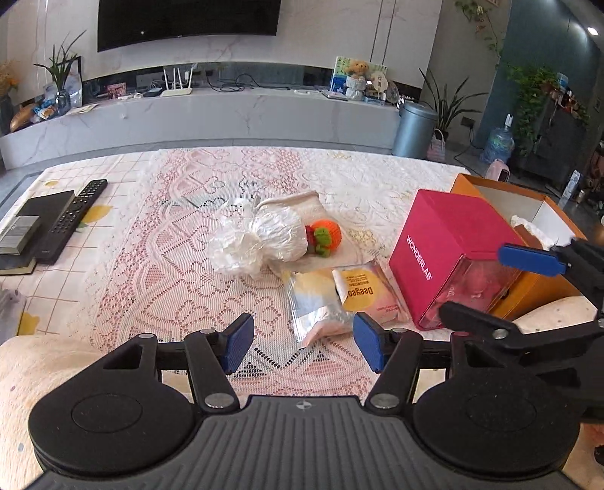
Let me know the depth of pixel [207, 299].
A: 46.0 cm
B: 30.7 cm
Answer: B
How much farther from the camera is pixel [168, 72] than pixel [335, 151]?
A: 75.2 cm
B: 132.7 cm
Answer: A
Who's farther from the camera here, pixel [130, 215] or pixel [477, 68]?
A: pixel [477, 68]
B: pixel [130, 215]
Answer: A
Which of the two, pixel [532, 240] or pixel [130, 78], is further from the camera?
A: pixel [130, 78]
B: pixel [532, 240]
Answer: A
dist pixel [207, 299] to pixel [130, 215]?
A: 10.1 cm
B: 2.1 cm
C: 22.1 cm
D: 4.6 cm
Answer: C
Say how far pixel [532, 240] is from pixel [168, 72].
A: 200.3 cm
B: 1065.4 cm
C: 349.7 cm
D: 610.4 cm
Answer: A
